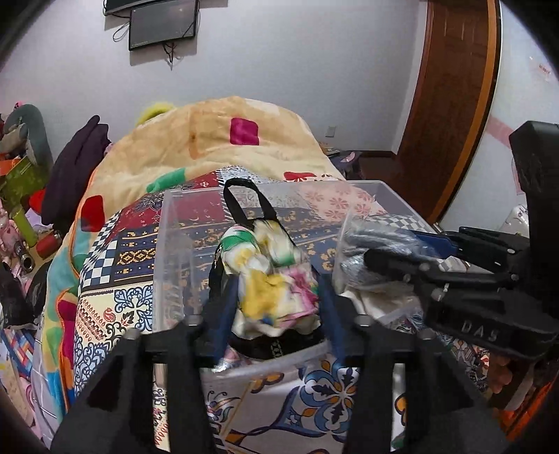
sensor-to-surface at (410, 199) distance (cm): 151
more distant of the surface at (151, 317) / the surface at (234, 80): surface at (234, 80)
camera proximity the surface at (214, 242) vs the black-handled bag seen at (245, 199): black-handled bag seen at (245, 199)
